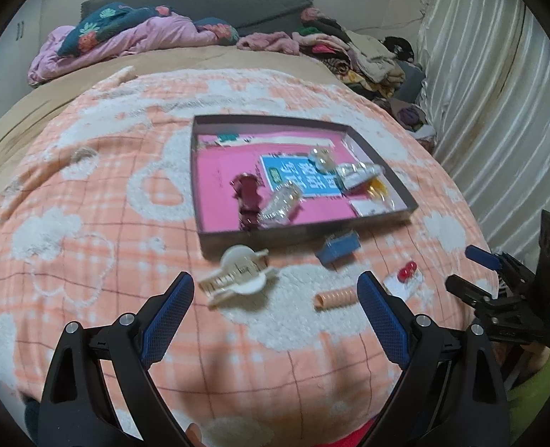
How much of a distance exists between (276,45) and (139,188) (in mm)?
1417

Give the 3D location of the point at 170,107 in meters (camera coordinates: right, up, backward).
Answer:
(-0.215, 0.237, -0.366)

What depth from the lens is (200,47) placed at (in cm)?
94.8

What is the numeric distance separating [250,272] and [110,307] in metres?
0.138

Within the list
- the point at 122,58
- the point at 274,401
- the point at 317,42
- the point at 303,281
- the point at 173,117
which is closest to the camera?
the point at 274,401

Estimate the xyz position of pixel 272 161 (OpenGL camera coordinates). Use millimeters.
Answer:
(-3, 91, -312)

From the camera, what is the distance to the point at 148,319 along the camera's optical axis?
69mm

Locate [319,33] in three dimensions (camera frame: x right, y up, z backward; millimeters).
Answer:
(345, 1468, -1190)

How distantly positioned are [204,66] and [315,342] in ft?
2.958

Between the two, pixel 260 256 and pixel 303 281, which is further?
pixel 303 281

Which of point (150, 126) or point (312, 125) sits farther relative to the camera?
point (312, 125)

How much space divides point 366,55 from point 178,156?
69.27 inches

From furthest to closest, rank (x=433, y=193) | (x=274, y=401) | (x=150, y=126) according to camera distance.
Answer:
(x=433, y=193)
(x=150, y=126)
(x=274, y=401)

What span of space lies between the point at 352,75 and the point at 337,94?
40.41 inches

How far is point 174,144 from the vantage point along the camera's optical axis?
0.970 ft

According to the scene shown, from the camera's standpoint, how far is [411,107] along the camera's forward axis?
1.256 meters

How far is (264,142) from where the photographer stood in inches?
13.42

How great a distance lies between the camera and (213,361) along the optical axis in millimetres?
152

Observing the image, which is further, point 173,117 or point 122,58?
point 122,58

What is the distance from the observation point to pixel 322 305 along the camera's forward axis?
198mm

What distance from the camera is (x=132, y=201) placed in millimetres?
220

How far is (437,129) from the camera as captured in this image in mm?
1294

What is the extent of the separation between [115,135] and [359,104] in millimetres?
735
